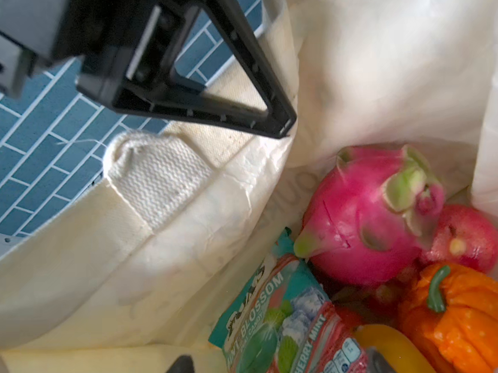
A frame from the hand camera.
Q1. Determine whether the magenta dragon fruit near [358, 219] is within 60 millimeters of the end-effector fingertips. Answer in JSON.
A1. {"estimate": false}

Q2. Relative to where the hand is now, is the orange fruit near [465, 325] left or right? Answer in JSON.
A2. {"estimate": "right"}

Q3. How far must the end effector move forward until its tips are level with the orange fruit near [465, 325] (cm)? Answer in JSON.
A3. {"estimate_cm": 5.6}

